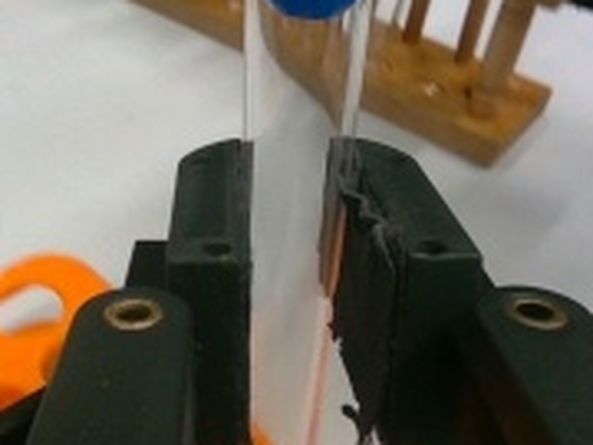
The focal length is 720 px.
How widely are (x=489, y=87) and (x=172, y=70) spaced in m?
0.155

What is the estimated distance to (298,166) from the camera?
0.078 meters

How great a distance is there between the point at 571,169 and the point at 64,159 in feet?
0.749

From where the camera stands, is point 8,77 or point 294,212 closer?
point 294,212

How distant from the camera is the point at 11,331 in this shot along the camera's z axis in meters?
0.225

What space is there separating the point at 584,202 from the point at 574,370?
0.905 ft

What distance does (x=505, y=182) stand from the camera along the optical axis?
0.326m

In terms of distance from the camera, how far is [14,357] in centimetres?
16.5

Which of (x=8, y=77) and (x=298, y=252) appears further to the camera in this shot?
(x=8, y=77)

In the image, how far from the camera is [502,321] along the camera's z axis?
0.074 metres

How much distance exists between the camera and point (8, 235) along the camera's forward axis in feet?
0.853

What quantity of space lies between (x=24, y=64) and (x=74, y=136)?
7.0 centimetres

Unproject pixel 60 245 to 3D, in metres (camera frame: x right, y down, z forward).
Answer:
(-0.088, 0.009, 0.260)

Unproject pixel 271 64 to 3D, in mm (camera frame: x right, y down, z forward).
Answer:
(-3, -16, 70)

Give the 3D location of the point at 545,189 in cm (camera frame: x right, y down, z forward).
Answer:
(10.8, -1.5, 32.6)

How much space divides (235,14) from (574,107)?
0.185m

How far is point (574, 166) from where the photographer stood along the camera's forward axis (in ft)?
1.127

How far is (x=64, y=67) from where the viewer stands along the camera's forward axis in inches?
13.82

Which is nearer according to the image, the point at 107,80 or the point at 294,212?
the point at 294,212

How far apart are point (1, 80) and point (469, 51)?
0.236 metres

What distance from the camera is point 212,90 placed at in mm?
353
